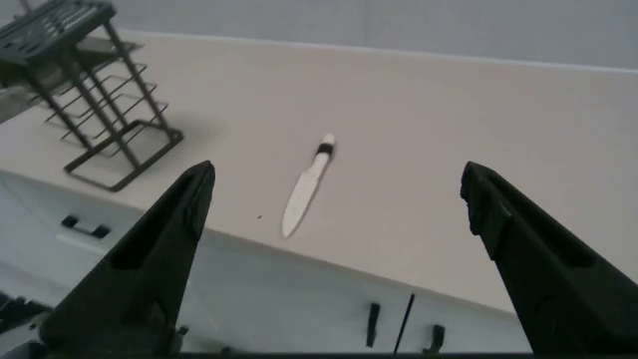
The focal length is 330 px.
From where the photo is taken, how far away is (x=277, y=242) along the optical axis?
40.0 centimetres

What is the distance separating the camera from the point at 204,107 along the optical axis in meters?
0.612

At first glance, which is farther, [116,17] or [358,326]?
[116,17]

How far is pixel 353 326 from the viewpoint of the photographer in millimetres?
545

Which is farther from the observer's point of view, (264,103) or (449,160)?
(264,103)

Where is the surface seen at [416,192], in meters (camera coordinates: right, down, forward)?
(0.133, 0.018, 0.438)

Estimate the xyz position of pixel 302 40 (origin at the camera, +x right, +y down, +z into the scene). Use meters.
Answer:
(-0.037, -0.358, 0.836)

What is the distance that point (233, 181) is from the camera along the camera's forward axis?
0.473 metres

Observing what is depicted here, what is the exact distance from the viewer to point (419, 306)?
40.1cm

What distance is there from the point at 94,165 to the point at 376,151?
45.0 cm

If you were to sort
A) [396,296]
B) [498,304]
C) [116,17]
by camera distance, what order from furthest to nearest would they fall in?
[116,17] > [396,296] > [498,304]

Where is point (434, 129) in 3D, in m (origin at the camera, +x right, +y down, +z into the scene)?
(0.189, -0.081, 0.525)

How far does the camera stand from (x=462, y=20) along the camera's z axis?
2.280 ft

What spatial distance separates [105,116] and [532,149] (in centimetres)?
60.4

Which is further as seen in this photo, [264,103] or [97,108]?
[264,103]

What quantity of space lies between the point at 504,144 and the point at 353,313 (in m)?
0.347

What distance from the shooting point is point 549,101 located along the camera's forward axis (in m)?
0.561

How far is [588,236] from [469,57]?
0.441 metres

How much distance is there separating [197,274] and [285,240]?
0.308 meters

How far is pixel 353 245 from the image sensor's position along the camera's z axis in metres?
0.390

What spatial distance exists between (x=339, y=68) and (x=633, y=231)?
52.9cm

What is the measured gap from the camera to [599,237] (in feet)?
1.236

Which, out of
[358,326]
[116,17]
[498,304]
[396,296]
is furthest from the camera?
[116,17]
